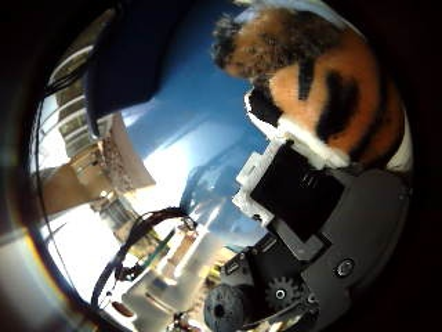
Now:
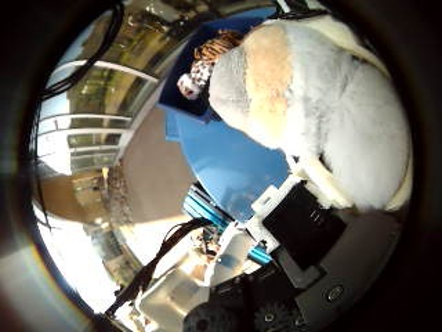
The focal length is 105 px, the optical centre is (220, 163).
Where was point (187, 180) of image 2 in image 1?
hidden
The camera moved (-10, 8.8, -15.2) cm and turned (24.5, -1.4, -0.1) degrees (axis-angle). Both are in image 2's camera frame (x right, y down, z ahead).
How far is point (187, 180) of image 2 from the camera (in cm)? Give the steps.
In image 1: hidden, so can't triangulate
Depth ~ 139.8 cm
